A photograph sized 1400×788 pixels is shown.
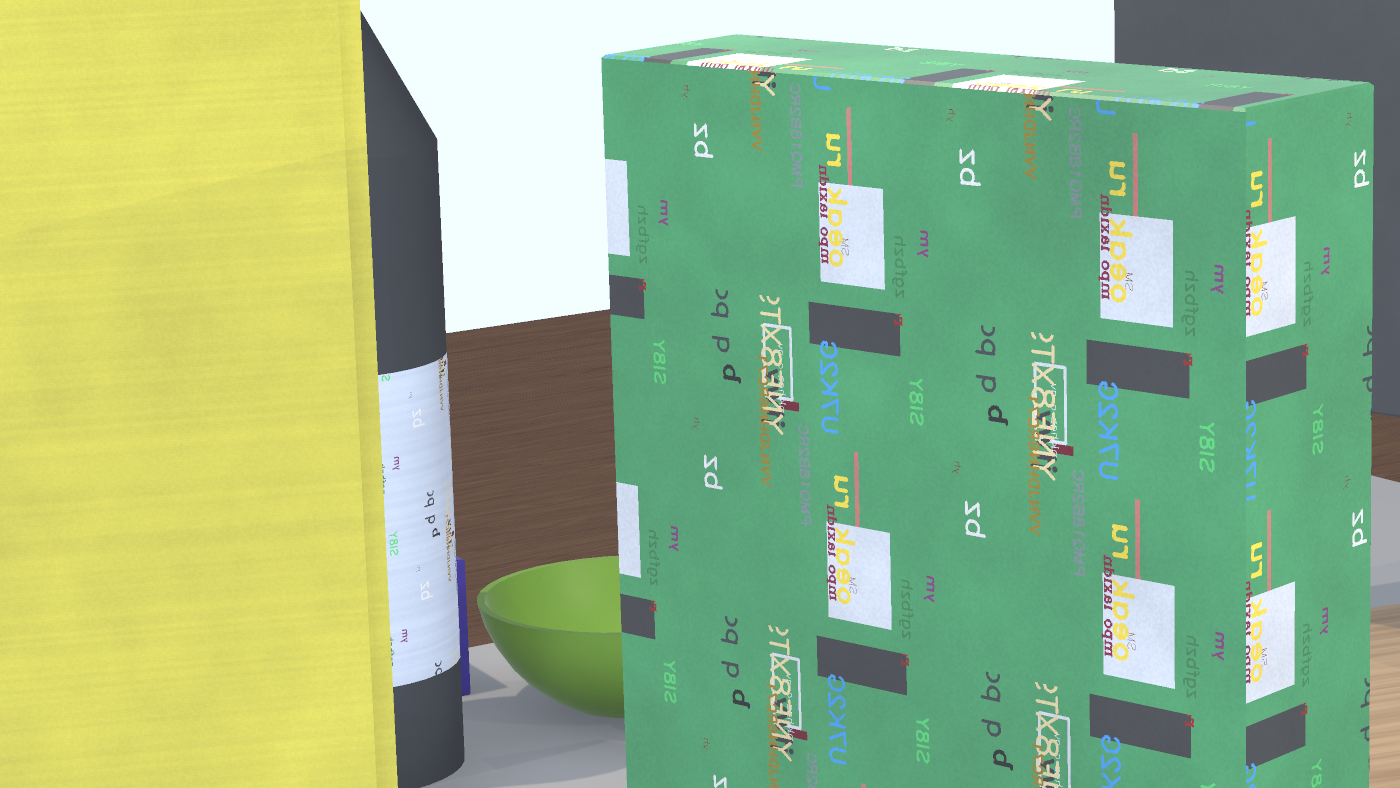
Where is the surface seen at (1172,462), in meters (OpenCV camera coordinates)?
(0.105, 0.015, 0.850)

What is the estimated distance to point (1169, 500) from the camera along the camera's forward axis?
85.2cm

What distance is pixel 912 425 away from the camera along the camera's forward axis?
900 millimetres

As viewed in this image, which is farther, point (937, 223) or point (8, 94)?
point (8, 94)

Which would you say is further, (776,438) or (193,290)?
(193,290)

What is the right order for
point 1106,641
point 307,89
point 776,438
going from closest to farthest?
point 1106,641 < point 776,438 < point 307,89

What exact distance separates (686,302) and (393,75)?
44.8cm

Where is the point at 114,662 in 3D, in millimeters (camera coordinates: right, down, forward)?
(-156, 72, 1023)

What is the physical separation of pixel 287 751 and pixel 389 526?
1.107 feet

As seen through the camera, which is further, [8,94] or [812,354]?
[8,94]

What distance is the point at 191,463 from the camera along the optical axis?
101.7cm

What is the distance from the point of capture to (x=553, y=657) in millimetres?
1439

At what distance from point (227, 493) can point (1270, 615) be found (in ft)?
1.001

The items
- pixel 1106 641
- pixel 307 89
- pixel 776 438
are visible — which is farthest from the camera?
pixel 307 89

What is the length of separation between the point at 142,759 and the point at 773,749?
18.7 centimetres

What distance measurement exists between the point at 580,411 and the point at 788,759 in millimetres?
4697

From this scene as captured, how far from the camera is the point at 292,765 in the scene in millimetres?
1039

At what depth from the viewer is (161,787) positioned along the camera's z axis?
1.033 meters

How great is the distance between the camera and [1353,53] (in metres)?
1.453

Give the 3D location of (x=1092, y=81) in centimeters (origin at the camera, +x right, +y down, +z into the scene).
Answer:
(8.9, -7.1, 87.1)

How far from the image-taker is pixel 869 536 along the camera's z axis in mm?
915

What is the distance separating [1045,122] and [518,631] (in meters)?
0.623

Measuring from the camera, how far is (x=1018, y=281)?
2.856ft
